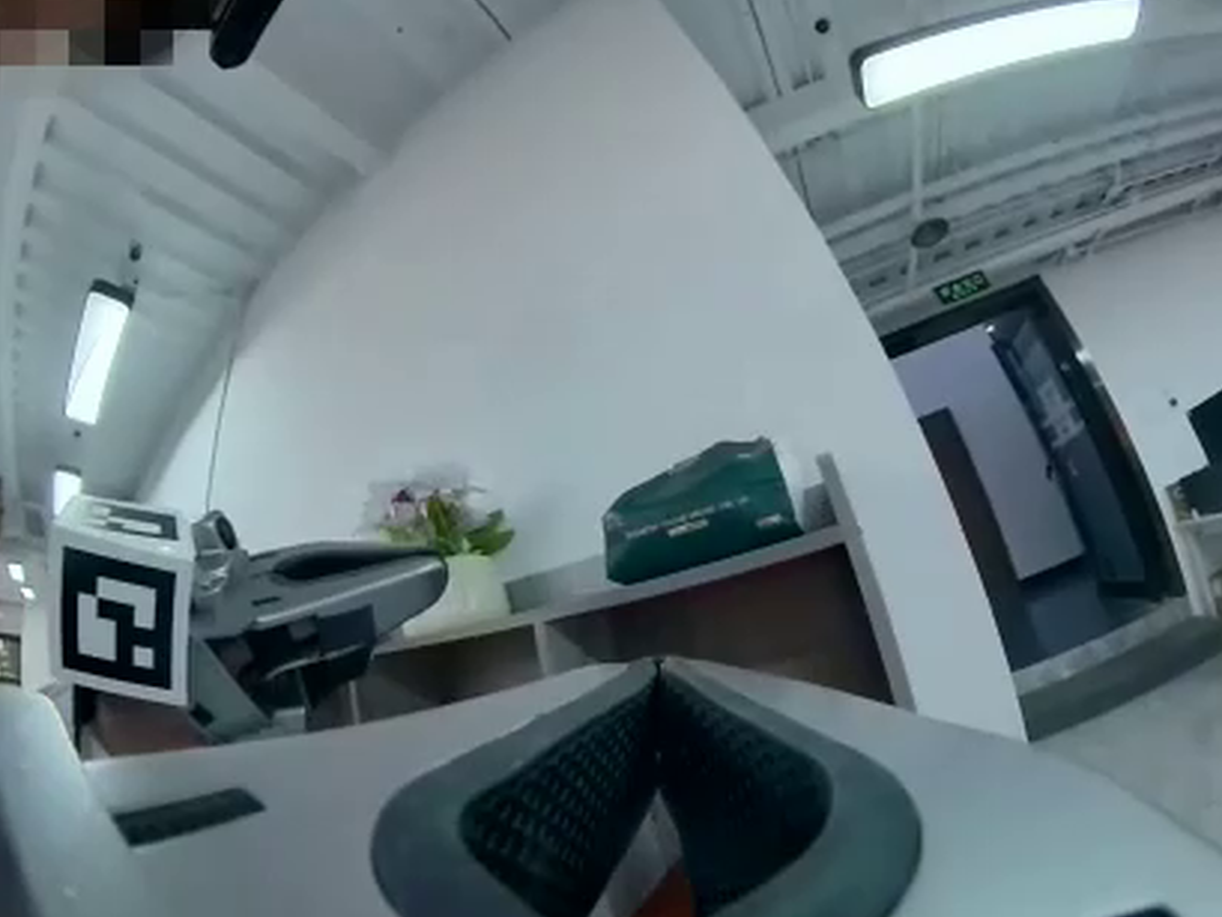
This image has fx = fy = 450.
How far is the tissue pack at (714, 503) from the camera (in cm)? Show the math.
Physical span ~ 15.5 cm
Endpoints: (604, 538), (784, 481)
Apparent span = sqrt((784 - 604)**2 + (538 - 481)**2) = 189 px
Distance from the camera = focal length * physical span / apparent span = 450 * 15.5 / 189 = 36.9 cm
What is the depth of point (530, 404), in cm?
59.8
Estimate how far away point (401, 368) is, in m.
0.760
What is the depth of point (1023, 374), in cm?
291.9
